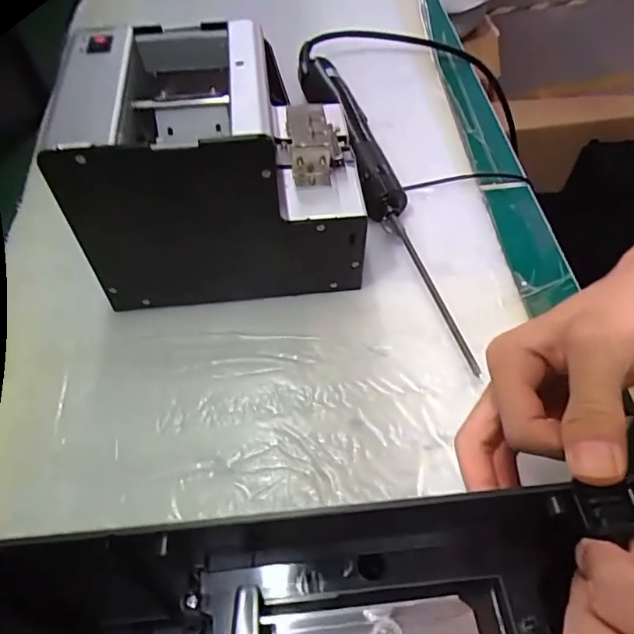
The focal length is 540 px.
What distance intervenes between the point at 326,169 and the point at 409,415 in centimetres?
16.9

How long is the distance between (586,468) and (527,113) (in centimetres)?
113.7

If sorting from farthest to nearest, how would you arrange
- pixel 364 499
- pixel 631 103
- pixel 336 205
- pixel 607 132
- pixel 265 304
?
pixel 631 103 → pixel 607 132 → pixel 265 304 → pixel 336 205 → pixel 364 499

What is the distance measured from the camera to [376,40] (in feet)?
1.853

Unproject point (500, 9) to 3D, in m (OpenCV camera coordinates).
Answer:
(0.702, -1.177, 2.083)

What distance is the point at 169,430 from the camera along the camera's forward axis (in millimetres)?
340

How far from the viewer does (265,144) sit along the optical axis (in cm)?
29.1

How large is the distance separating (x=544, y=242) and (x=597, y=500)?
29.4 cm

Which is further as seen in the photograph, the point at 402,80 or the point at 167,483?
the point at 402,80

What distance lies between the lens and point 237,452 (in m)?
0.331

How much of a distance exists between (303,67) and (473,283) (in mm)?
288

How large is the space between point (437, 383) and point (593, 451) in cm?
16.8

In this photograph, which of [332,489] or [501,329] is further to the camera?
[501,329]

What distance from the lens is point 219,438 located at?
0.336 metres

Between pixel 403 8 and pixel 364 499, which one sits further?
pixel 403 8

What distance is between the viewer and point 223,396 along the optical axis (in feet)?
1.161

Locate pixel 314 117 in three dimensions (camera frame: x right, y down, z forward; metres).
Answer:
(-0.002, -0.134, 0.364)

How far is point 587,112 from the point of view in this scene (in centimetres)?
119.4

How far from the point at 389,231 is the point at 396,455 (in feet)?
0.558

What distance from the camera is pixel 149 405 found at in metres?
0.352

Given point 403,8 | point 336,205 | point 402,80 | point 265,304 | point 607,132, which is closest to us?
point 336,205

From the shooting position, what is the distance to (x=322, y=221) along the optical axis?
34.5cm

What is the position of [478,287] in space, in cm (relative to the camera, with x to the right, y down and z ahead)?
(11.9, -2.2, 40.0)
